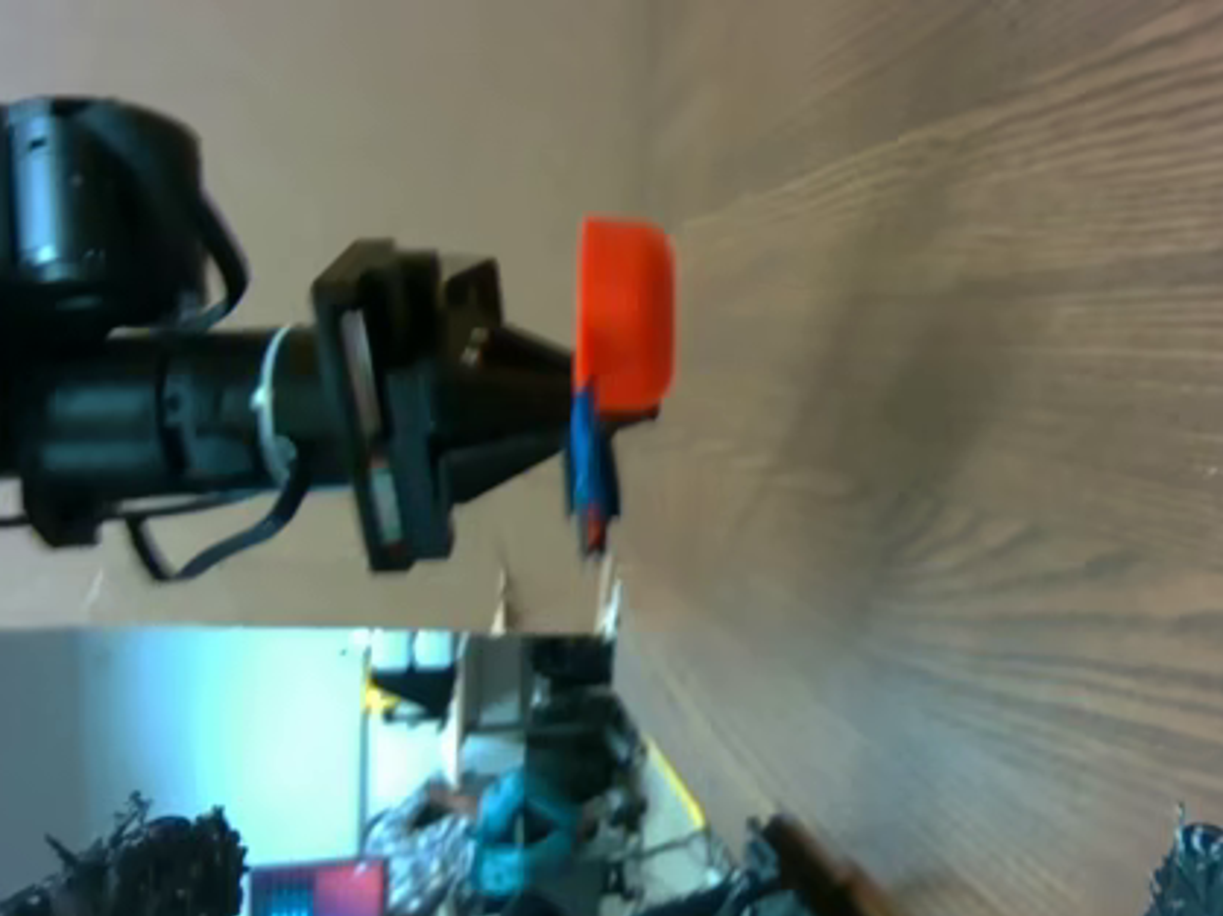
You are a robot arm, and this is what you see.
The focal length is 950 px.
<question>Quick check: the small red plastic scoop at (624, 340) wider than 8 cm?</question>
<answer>no</answer>
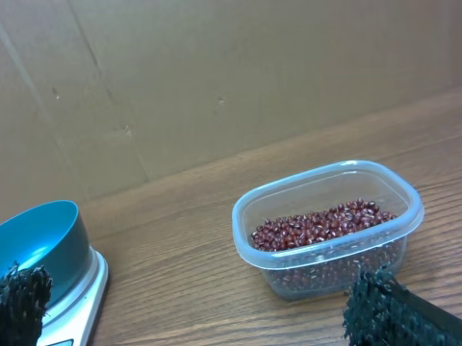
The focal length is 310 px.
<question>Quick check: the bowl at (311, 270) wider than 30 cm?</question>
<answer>no</answer>
